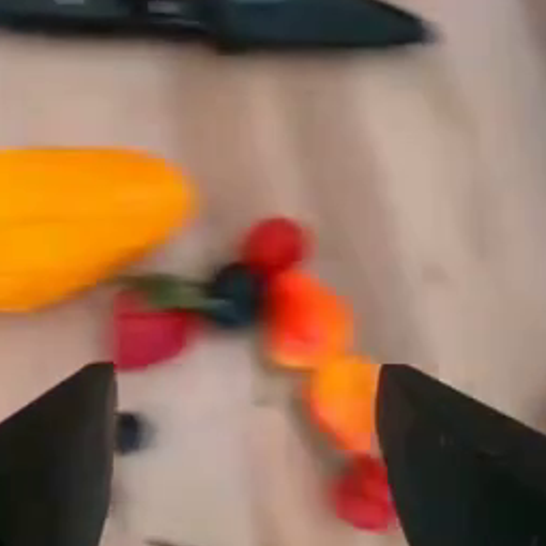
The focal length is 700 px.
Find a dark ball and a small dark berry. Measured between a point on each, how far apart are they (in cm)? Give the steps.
Dark ball: at (232, 311), depth: about 25.3 cm
Small dark berry: at (131, 427), depth: about 24.7 cm
Difference in the image plane: about 5.4 cm
Depth difference = 25.3 - 24.7 = 0.6 cm
Straight-line distance = sqrt(difference in the image plane^2 + depth difference^2) = sqrt(5.4^2 + 0.6^2) = 5.4 cm
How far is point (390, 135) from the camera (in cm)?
30.0
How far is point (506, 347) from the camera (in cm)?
28.2
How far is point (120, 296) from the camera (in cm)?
24.3
